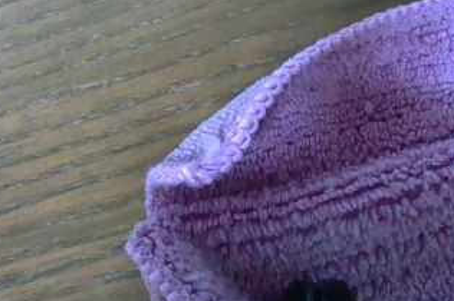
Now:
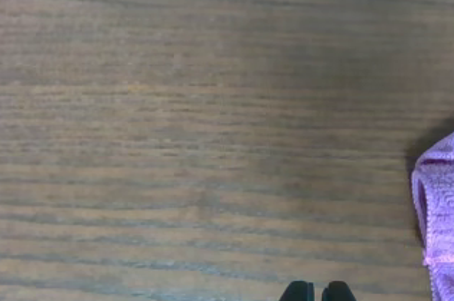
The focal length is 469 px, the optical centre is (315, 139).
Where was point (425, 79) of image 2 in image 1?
[218, 21]
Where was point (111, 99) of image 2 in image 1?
out of view
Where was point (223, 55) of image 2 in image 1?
out of view
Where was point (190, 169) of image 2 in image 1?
out of view
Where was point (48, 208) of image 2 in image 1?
out of view
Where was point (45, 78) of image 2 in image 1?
out of view
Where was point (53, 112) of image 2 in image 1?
out of view
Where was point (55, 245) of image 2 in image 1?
out of view
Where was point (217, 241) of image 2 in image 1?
out of view
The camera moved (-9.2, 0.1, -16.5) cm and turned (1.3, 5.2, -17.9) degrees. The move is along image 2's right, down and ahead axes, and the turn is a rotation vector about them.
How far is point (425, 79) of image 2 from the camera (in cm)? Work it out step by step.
In image 1: (218, 21)
Lens distortion: small
Corrected for the turn = (218, 21) rotated by (-1.3, -5.2, 17.9) degrees = (214, -1)
Parallax in x = 214 - 425 = -211 px
Pixels from centre = 214 - 315 = -101 px
Depth = (focal length * move right - pixels from centre * move ahead) / parallax = (469 * (-9.2) - (-101) * (-16.5)) / (-211) = (-4314.8 - 1666.5) / (-211) = -5981.3 / (-211) = 28.3 cm
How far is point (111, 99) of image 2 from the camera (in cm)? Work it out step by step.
In image 1: out of view, so can't triangulate
Estimated depth ~ 26.3 cm
